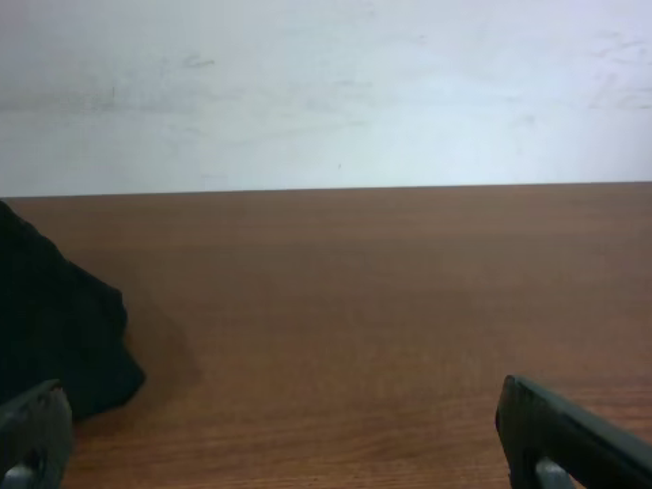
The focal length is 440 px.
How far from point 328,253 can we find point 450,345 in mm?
169

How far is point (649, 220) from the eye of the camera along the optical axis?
1.981 ft

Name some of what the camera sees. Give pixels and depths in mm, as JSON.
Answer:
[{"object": "white wall", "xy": [287, 82], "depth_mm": 560}]

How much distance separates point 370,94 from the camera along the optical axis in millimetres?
586

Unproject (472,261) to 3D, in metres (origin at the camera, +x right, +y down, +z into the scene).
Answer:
(0.156, 0.018, 0.490)

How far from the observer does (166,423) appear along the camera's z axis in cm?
28.4

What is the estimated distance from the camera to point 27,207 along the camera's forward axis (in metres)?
0.54

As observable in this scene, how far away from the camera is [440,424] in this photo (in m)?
0.30

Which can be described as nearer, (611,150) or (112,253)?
(112,253)

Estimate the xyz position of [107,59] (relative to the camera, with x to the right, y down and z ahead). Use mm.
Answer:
(-262, -223, 508)

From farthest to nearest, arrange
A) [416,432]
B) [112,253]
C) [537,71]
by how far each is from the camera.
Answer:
[537,71], [112,253], [416,432]

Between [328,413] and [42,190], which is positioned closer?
[328,413]

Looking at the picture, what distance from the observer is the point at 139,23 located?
497 millimetres

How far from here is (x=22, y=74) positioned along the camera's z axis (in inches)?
19.58

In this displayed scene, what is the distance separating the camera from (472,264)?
484mm

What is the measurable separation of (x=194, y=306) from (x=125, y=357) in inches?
4.50

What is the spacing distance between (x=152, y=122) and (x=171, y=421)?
15.86 inches

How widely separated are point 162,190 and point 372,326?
0.37 m
